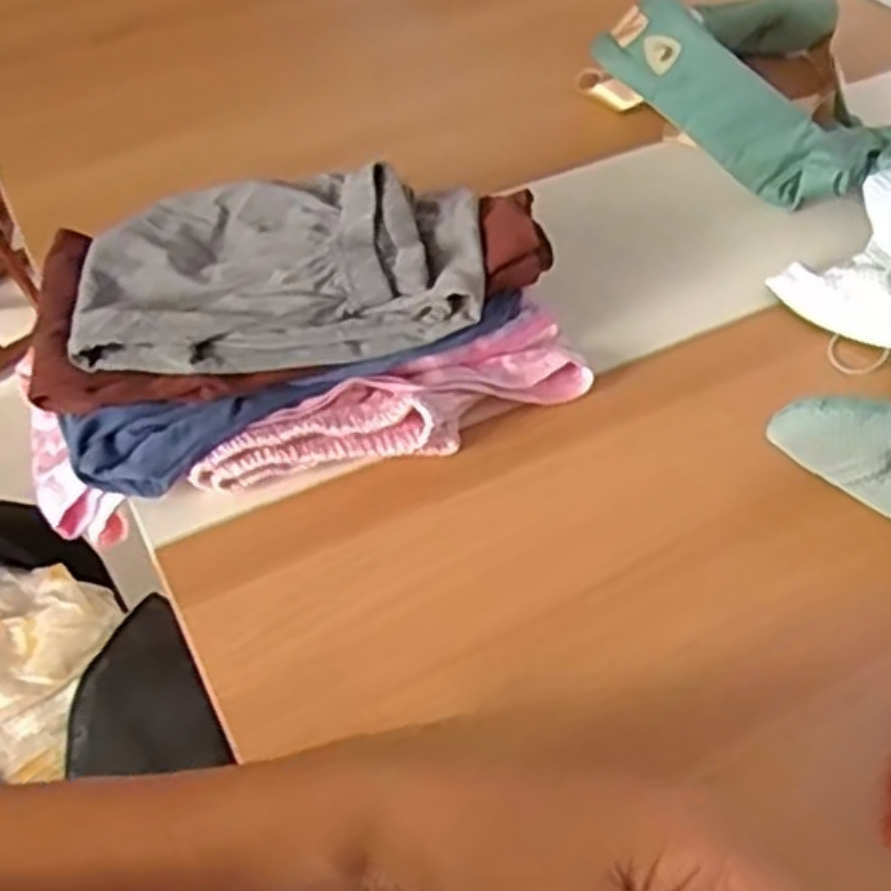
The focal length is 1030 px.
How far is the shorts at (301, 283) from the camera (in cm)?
59.8
